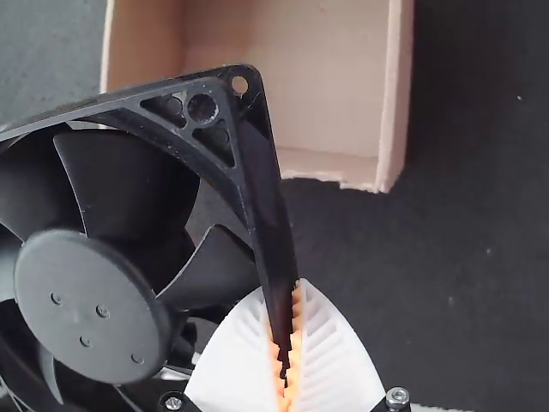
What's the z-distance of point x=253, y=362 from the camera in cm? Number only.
11.6
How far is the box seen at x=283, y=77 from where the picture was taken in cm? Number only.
31.4
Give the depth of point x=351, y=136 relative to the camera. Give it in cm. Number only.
30.6
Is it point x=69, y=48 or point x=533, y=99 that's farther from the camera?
point x=69, y=48
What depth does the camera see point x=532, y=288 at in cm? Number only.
28.5
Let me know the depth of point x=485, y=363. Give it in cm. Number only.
30.8
